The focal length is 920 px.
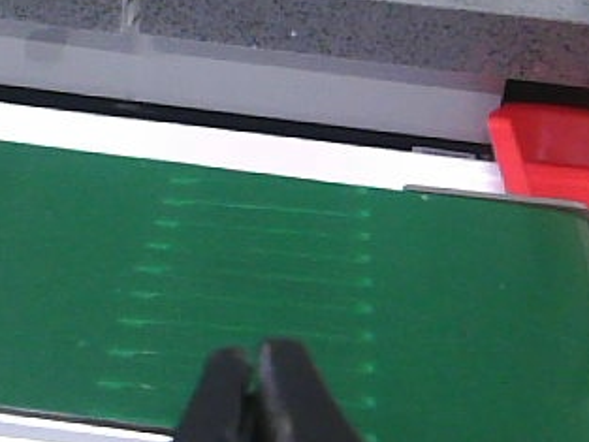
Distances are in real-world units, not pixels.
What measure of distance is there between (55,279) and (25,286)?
0.033 feet

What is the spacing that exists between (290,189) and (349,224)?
32 mm

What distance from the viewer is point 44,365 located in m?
0.27

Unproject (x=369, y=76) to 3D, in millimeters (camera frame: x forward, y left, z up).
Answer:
(546, -45, 86)

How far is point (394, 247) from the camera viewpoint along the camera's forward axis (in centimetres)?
34.1

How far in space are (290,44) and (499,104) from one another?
129 mm

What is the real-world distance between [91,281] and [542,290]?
0.510 feet

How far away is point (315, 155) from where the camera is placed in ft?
1.79

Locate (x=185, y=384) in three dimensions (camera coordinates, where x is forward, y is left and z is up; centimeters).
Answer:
(27.0, 3.2, -4.7)

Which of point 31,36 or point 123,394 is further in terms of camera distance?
point 31,36

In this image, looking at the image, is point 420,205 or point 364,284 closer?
point 364,284

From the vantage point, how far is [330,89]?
55.6 centimetres

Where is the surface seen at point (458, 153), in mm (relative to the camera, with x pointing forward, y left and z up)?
(568, -100, 42)

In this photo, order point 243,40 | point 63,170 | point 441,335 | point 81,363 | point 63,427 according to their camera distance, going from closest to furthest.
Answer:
point 63,427, point 81,363, point 441,335, point 63,170, point 243,40

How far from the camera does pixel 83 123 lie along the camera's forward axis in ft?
1.81

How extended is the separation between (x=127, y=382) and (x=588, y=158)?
367 millimetres

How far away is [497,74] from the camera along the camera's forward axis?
52.3 cm

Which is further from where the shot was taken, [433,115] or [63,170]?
[433,115]

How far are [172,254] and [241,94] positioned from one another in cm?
25.6

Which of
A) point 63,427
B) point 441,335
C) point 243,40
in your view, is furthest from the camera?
point 243,40

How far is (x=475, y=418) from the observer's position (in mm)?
269

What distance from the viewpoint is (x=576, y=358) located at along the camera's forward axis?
0.30 metres

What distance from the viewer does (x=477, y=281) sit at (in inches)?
12.88
